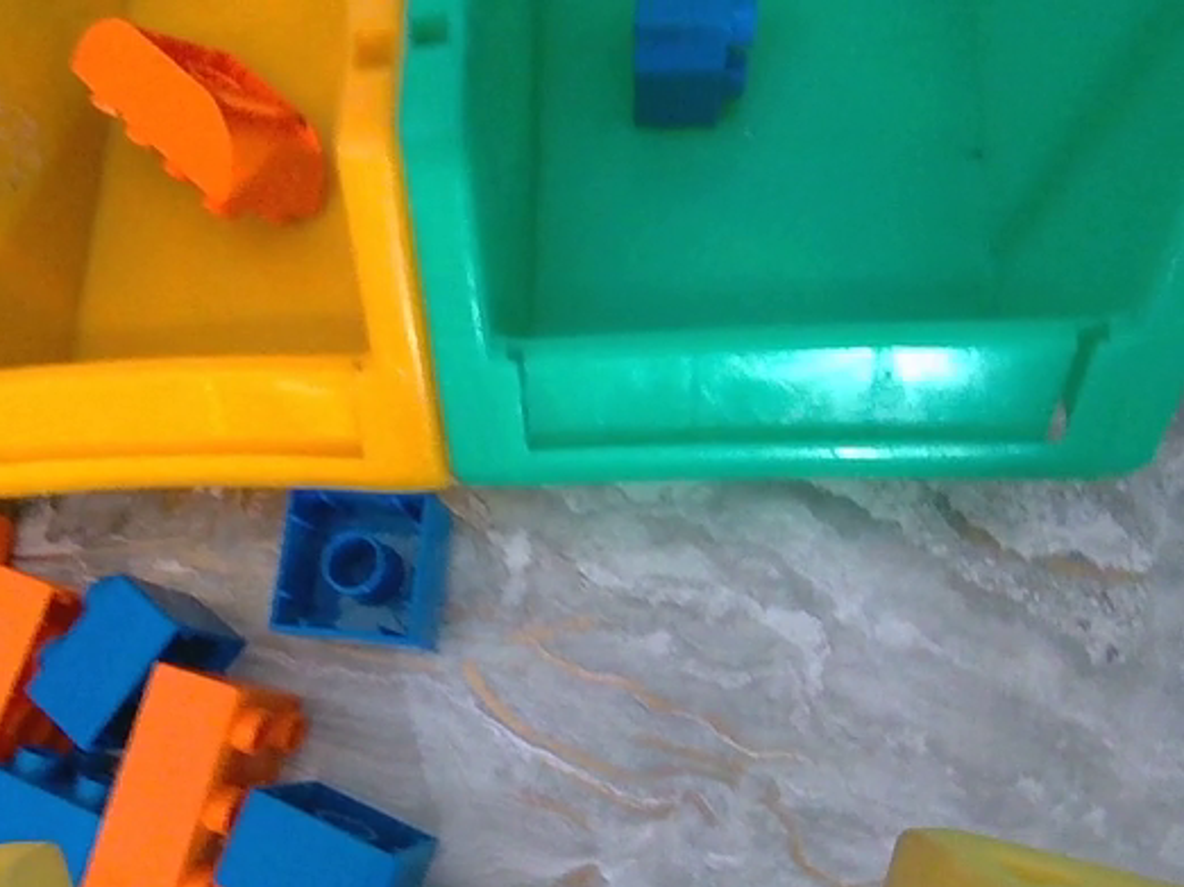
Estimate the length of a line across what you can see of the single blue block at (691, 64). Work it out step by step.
True span: about 2.4 cm
Edges: (636, 64), (747, 64)
Span in pixels = 747 - 636 = 111 px
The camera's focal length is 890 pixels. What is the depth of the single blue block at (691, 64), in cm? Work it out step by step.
Distance from the camera = focal length * true span / span in pixels = 890 * 2.4 / 111 = 19.2 cm
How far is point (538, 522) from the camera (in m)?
0.198
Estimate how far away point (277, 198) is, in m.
0.212
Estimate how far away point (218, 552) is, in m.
0.214
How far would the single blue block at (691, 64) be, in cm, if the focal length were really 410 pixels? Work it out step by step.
Distance from the camera = focal length * true span / span in pixels = 410 * 2.4 / 111 = 8.9 cm
